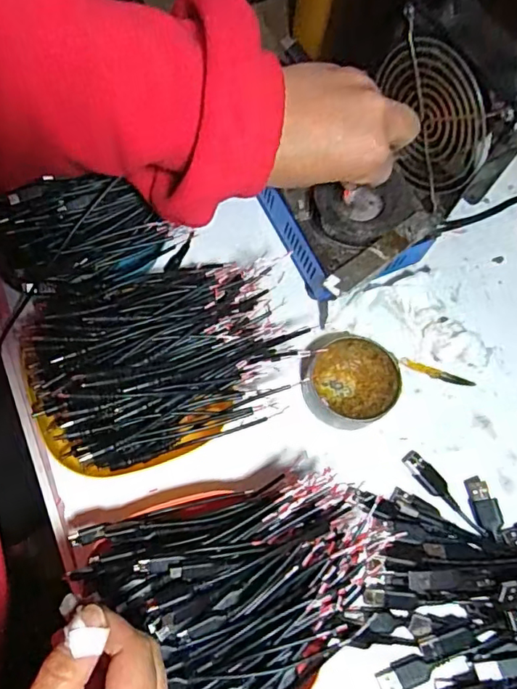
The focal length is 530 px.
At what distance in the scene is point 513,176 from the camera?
51.8 centimetres

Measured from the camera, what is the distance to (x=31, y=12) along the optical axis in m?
0.26

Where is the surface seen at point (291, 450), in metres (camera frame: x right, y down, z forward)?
(0.020, 0.081, 0.392)

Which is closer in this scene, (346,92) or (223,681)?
(223,681)

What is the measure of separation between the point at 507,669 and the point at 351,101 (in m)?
0.35

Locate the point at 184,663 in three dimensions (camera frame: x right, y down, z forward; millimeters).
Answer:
(-43, 181, 280)

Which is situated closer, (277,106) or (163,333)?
(277,106)

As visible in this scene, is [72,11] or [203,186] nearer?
[72,11]

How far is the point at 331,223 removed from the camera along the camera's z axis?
0.42 m

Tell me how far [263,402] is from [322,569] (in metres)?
0.11

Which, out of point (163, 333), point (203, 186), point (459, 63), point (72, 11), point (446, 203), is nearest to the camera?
point (72, 11)

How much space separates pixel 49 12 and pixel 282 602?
333 mm

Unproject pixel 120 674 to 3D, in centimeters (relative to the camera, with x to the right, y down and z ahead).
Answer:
(-6.0, 14.3, 20.9)

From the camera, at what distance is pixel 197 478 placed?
14.70 inches

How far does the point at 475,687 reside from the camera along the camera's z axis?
13.02 inches

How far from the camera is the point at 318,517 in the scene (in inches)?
12.75

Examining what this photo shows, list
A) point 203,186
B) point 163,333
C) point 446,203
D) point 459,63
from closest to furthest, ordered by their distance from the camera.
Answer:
1. point 203,186
2. point 163,333
3. point 459,63
4. point 446,203

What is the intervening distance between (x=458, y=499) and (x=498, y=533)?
32mm

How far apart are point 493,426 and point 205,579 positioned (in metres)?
0.25

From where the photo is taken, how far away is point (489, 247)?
489mm

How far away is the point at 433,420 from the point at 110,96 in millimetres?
309

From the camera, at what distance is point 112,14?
28.4 centimetres

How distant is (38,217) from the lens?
1.264 ft
